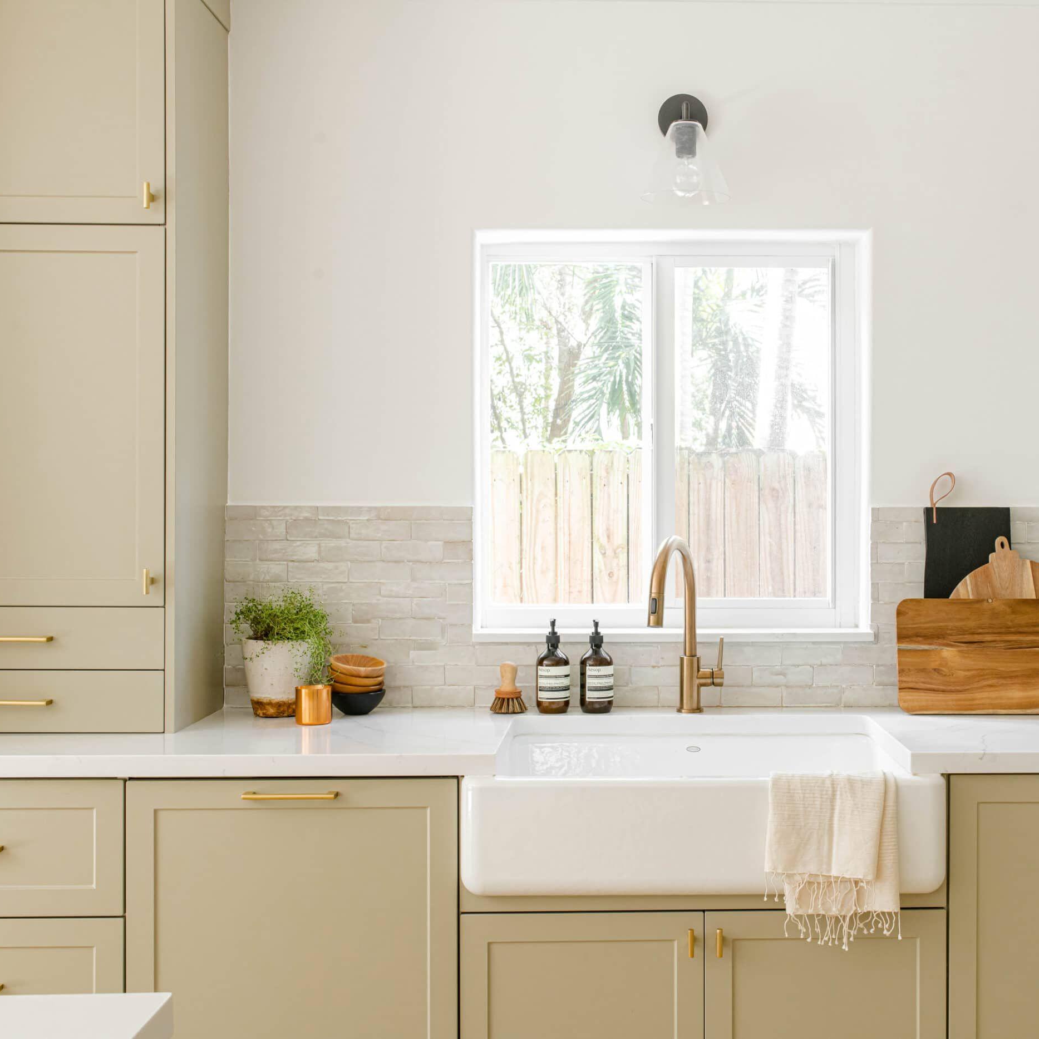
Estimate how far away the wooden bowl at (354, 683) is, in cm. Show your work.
Opposite edges: (331, 683), (383, 685)
Physical size across the line of sight ~ 12.1 cm
Apparent size = sqrt((383 - 331)**2 + (685 - 683)**2) = 52 px
Focal length ~ 1040 px
Distance from the camera = focal length * physical size / apparent size = 1040 * 12.1 / 52 = 242.0 cm
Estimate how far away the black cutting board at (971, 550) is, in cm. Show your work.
Opposite edges: (949, 506), (949, 597)
Physical size across the line of sight ~ 22.3 cm
Apparent size = 597 - 506 = 91 px
Distance from the camera = focal length * physical size / apparent size = 1040 * 22.3 / 91 = 254.9 cm
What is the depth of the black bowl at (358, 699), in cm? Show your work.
Opposite edges: (331, 695), (383, 698)
Physical size across the line of sight ~ 12.0 cm
Apparent size = sqrt((383 - 331)**2 + (698 - 695)**2) = 52 px
Distance from the camera = focal length * physical size / apparent size = 1040 * 12.0 / 52 = 240.0 cm
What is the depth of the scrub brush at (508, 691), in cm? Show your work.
Opposite edges: (508, 662), (508, 714)
Physical size across the line of sight ~ 12.1 cm
Apparent size = 714 - 662 = 52 px
Distance from the camera = focal length * physical size / apparent size = 1040 * 12.1 / 52 = 242.0 cm
